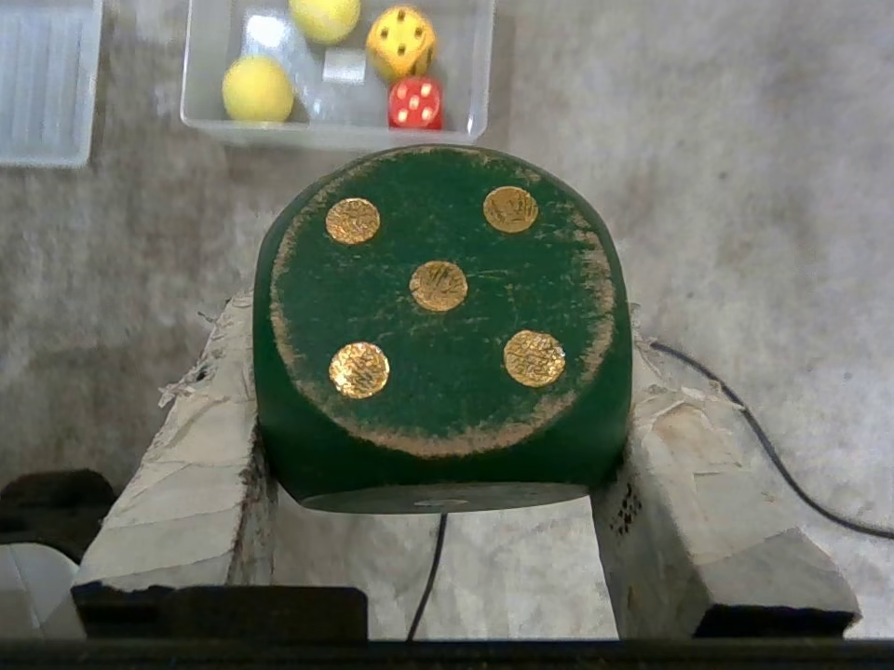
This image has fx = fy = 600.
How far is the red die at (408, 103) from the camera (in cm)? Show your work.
True size: about 4.7 cm
Edges: (388, 103), (441, 103)
Size in the image = 441 - 388 = 53 px
Depth = focal length * true size / size in the image = 600 * 4.7 / 53 = 53.2 cm
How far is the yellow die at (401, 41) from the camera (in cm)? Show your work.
True size: about 6.0 cm
Edges: (368, 51), (434, 33)
Size in the image = sqrt((434 - 368)^2 + (51 - 33)^2) = 68 px
Depth = focal length * true size / size in the image = 600 * 6.0 / 68 = 52.9 cm
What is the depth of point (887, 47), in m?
0.551
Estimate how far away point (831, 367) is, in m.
0.547
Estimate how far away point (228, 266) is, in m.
0.589
